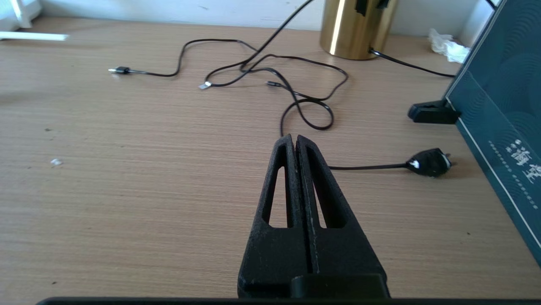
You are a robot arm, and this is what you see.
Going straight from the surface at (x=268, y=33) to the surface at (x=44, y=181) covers 436 mm.
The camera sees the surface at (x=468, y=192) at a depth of 302 mm.
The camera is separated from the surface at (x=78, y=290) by 223 mm.
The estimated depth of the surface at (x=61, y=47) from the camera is 483 mm.
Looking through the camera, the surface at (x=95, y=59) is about 461 mm away.
